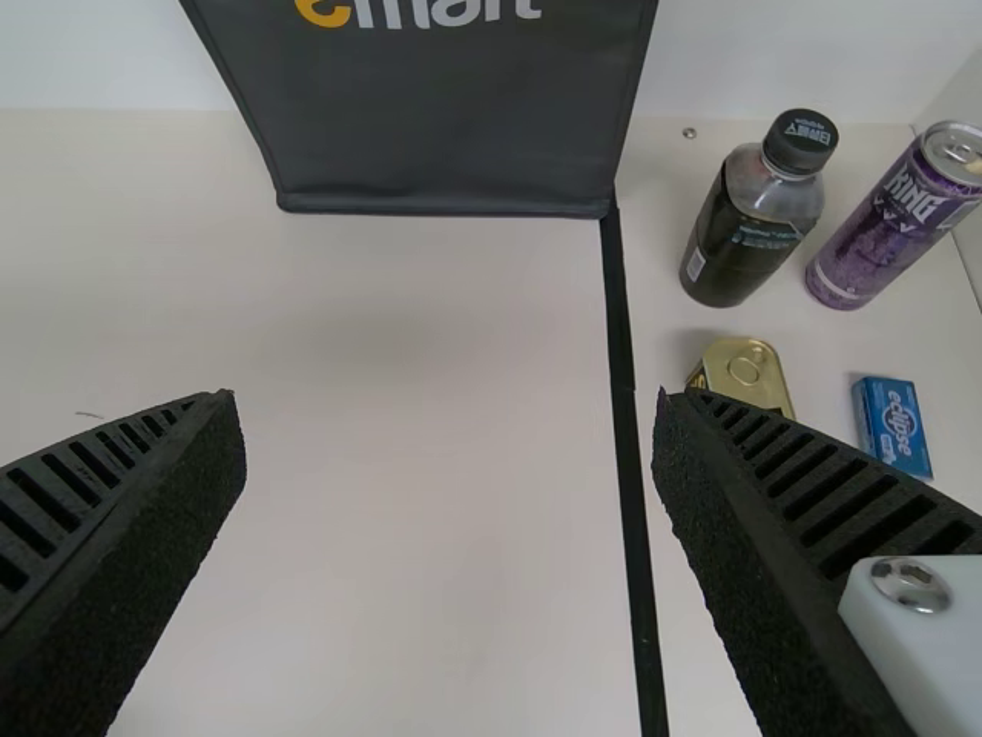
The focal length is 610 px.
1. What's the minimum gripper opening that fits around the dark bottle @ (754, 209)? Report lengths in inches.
2.8 inches
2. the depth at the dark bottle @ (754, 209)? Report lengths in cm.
39.9 centimetres
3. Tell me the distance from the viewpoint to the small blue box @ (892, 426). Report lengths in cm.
44.2 centimetres
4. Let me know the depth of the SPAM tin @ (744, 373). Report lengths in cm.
43.0 centimetres
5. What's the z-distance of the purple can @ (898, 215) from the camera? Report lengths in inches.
15.9 inches
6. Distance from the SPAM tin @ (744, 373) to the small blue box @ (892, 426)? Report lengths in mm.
123 millimetres
